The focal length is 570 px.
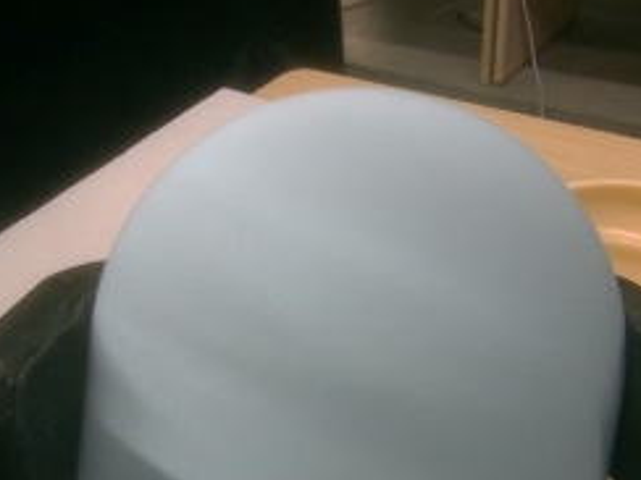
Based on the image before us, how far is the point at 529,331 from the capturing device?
0.243ft

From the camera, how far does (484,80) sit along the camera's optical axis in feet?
5.879

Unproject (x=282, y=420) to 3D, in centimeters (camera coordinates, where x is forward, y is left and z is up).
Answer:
(7.1, 0.5, -2.3)

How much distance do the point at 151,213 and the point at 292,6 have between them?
1393 mm

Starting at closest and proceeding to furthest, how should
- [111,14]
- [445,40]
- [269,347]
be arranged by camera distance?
[269,347], [111,14], [445,40]

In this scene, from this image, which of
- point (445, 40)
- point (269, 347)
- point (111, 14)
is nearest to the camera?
point (269, 347)

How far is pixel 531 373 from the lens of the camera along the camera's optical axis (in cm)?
7.4

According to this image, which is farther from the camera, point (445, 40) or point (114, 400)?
point (445, 40)

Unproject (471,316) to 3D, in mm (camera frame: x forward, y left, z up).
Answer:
(73, -19, -10)

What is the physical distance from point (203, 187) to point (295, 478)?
1.54 inches

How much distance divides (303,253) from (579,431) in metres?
0.044

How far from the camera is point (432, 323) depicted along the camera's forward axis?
72mm

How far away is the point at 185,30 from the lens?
1103 mm

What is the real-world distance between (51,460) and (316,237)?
0.045 metres

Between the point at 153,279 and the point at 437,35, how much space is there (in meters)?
2.204

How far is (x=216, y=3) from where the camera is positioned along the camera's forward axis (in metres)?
1.150

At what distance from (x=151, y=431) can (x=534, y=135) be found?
0.465m

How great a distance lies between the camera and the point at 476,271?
0.240ft

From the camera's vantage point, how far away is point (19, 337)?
0.232 feet

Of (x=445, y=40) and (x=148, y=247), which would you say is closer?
(x=148, y=247)

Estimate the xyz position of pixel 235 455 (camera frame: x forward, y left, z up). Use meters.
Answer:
(0.071, 0.011, -0.027)

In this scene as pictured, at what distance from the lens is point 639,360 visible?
7.9cm
